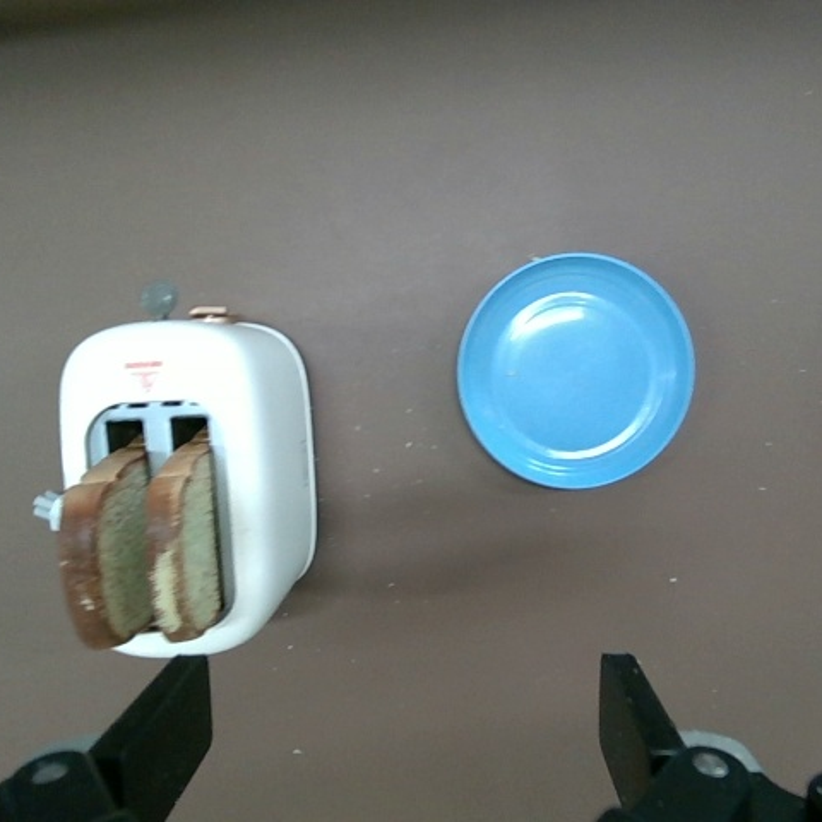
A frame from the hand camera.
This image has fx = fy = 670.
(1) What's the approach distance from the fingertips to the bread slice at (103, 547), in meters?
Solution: It's 0.195 meters.
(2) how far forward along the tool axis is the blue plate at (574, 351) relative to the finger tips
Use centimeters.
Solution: 41.7 centimeters along the approach axis.
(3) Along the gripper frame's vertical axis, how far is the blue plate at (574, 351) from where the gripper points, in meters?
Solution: The gripper's vertical error to the blue plate at (574, 351), expressed in its own frame, is 0.083 meters up.
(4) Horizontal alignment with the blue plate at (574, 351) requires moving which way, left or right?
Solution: Right for the blue plate at (574, 351).
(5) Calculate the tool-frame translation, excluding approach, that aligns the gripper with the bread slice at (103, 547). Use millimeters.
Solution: Go 180 millimeters to the left and 25 millimeters down.
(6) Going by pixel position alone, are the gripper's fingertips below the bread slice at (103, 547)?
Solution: Yes.
